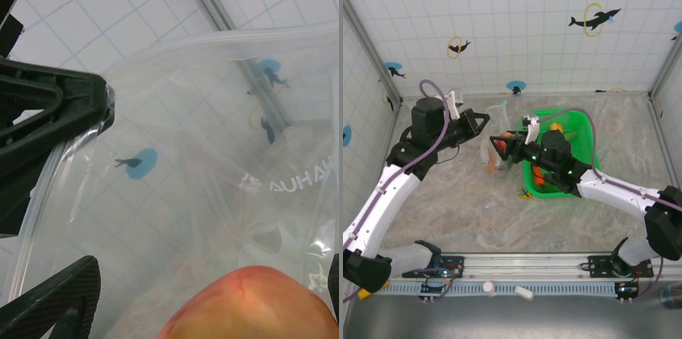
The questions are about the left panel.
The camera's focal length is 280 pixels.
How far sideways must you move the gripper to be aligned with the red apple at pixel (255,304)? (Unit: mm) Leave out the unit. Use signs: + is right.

+13

